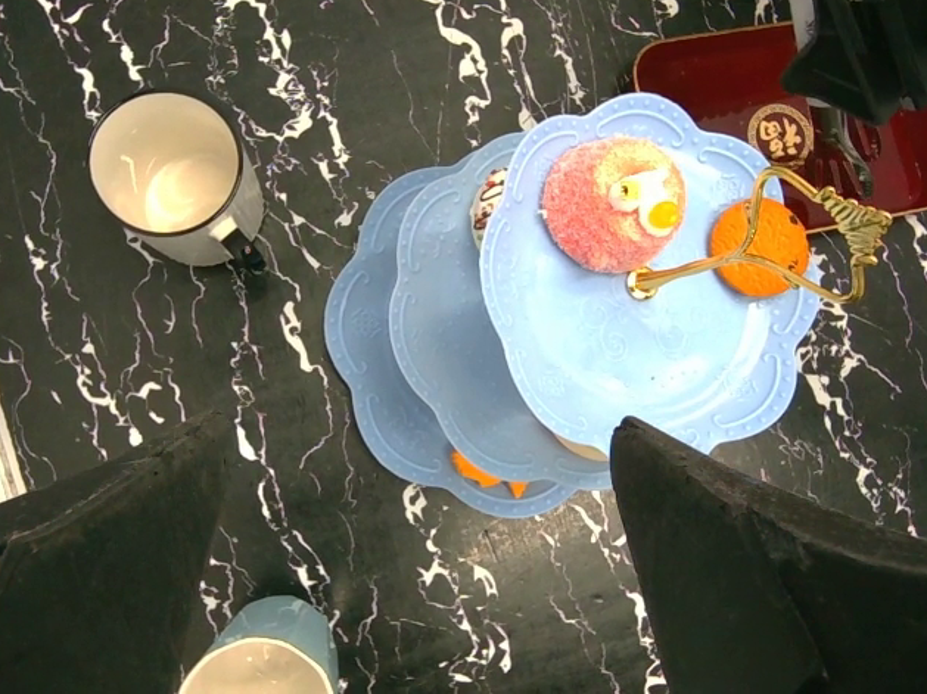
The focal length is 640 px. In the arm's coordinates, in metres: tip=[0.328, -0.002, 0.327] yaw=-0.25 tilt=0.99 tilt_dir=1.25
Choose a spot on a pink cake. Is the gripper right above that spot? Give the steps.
Pink cake: at (612, 204)
Spot straight below the gripper: (376, 417)
Offset right in the picture ≈ 0.080 m
Offset up in the picture ≈ 0.080 m
Picture right, in the arm's axes = (cos(yaw), sin(yaw)) = (cos(-0.25), sin(-0.25)) = (0.969, -0.247)
Picture up, in the arm's axes = (-sin(yaw), cos(yaw)) = (0.247, 0.969)
Move = offset right × picture right + offset up × picture up = 0.080 × (0.969, -0.247) + 0.080 × (0.247, 0.969) = (0.097, 0.058) m
Target = tip + move = (0.328, -0.002) + (0.097, 0.058) = (0.425, 0.056) m
Length of the move = √(0.097² + 0.058²) = 0.113 m
Lined up (within 0.02 m)? 0.113 ≥ 0.02, so no
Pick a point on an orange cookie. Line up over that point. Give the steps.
Orange cookie: at (781, 245)
Spot straight below the gripper: (376, 417)
Offset right in the picture ≈ 0.166 m
Offset up in the picture ≈ 0.074 m
Picture right, in the arm's axes = (cos(yaw), sin(yaw)) = (cos(-0.25), sin(-0.25)) = (0.969, -0.247)
Picture up, in the arm's axes = (-sin(yaw), cos(yaw)) = (0.247, 0.969)
Move = offset right × picture right + offset up × picture up = 0.166 × (0.969, -0.247) + 0.074 × (0.247, 0.969) = (0.179, 0.031) m
Target = tip + move = (0.328, -0.002) + (0.179, 0.031) = (0.507, 0.029) m
Length of the move = √(0.179² + 0.031²) = 0.182 m
Already lined up (within 0.02 m)? 0.182 ≥ 0.02, so no
